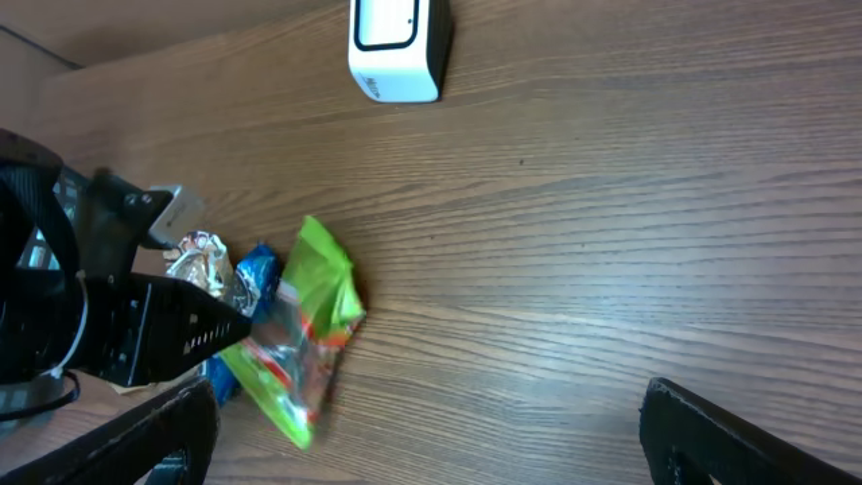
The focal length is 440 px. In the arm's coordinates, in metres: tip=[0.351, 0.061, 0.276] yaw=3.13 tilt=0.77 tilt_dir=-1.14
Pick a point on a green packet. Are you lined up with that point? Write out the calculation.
Green packet: at (283, 361)
Going straight down, the gripper lands at: (563, 366)
Error right in the image: about -0.255 m
Error up in the image: about 0.001 m
Image right, in the arm's axes = (cos(yaw), sin(yaw)) = (cos(3.13), sin(3.13)) = (-1.000, 0.012)
Image up, in the arm's axes = (-sin(yaw), cos(yaw)) = (-0.012, -1.000)
Move = error right * image right + error up * image up = -0.255 * (-1.000, 0.012) + 0.001 * (-0.012, -1.000) = (0.255, -0.004) m
Goal = tip + move = (0.351, 0.061) + (0.255, -0.004) = (0.606, 0.057) m
Distance to move = sqrt(0.255^2 + (-0.004)^2) = 0.255 m
Lined up (within 0.02 m)? 0.255 >= 0.02, so no
